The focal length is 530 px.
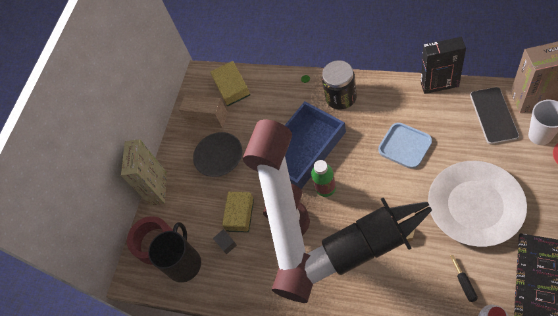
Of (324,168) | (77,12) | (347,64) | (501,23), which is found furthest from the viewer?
(501,23)

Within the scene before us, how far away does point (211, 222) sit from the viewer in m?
1.30

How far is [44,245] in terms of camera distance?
1.03 meters

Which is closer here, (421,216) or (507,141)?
(421,216)

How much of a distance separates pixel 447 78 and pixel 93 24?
0.83 metres

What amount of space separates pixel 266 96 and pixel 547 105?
0.69 meters

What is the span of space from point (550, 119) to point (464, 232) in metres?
0.34

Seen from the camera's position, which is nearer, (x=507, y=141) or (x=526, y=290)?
(x=526, y=290)

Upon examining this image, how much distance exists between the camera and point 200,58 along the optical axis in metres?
2.63

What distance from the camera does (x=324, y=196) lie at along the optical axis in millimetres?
1280

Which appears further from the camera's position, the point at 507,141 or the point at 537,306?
the point at 507,141

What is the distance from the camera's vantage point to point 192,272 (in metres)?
1.22

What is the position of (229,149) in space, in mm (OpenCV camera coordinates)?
(-128, -23, 1393)

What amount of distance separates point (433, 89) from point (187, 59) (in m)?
0.70

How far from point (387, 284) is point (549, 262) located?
33.3cm

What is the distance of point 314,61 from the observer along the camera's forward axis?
248.6 cm

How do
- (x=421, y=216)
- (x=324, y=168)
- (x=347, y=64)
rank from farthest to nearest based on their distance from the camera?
1. (x=347, y=64)
2. (x=324, y=168)
3. (x=421, y=216)

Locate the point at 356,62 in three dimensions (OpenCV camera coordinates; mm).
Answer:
(355, -436, 2438)

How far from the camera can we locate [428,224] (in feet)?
3.94

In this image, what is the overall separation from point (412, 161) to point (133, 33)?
73.3 centimetres

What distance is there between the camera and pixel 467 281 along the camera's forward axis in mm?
1108

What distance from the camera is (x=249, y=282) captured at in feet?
3.98

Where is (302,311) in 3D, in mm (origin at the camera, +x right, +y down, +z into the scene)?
(51, 335, 1160)
